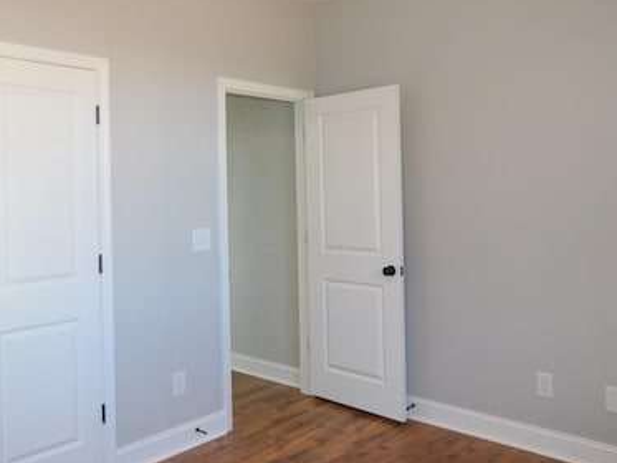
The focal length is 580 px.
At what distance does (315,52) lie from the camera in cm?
413

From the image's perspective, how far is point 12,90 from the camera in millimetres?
2558

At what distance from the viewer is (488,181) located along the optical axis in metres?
3.38

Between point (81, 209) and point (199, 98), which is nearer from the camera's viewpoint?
point (81, 209)

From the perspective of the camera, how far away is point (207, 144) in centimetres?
341

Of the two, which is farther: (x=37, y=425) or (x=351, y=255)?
(x=351, y=255)

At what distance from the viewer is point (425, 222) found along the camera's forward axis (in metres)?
3.68

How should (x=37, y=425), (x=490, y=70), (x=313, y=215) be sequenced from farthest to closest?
(x=313, y=215), (x=490, y=70), (x=37, y=425)

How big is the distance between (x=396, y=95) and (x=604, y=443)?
7.18 feet

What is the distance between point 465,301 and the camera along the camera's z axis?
3546mm

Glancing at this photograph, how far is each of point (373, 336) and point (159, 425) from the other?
4.56ft

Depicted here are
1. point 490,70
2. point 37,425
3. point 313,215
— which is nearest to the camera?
point 37,425

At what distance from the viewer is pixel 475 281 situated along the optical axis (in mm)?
3491

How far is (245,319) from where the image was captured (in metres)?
4.84

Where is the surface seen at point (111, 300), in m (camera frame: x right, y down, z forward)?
(-1.01, 0.35, 2.97)

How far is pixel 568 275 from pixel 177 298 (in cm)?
213

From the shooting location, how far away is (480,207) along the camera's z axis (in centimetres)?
343

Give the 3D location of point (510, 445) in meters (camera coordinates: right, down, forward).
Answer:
(1.12, 1.19, 3.39)

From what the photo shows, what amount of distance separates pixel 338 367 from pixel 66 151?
2255 mm

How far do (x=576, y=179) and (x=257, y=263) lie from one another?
2.51 meters

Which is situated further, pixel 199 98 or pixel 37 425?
pixel 199 98

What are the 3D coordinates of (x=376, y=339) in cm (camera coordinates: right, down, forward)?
(43, 68, 376)

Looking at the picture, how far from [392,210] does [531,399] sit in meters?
1.30
